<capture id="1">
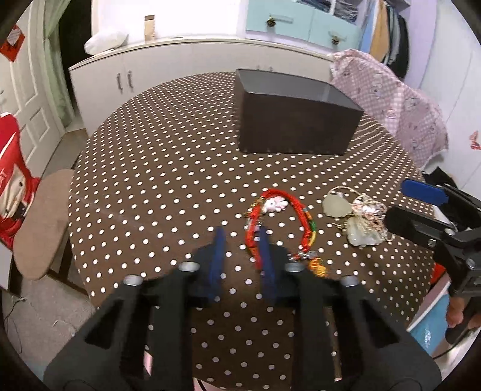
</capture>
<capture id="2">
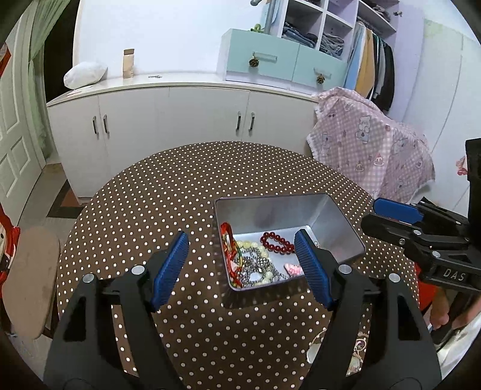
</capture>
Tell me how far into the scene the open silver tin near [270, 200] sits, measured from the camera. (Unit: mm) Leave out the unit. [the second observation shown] 195
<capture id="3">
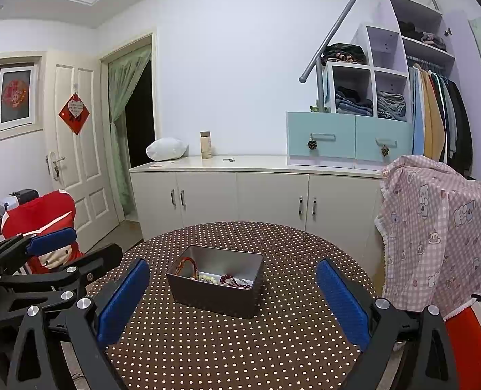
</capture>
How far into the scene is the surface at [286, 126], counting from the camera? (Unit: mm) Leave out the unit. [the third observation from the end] 171
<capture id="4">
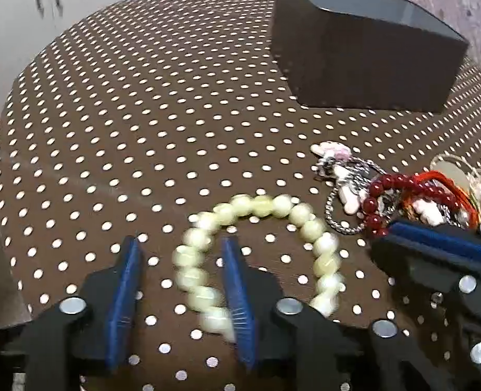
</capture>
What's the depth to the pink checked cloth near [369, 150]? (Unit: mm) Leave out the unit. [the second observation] 675
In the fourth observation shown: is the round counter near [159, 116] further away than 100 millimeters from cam Yes
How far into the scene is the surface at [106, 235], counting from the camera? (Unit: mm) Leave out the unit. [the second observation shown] 186
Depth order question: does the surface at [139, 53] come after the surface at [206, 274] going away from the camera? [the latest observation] Yes
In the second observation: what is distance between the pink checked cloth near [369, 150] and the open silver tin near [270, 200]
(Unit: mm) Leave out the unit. 746
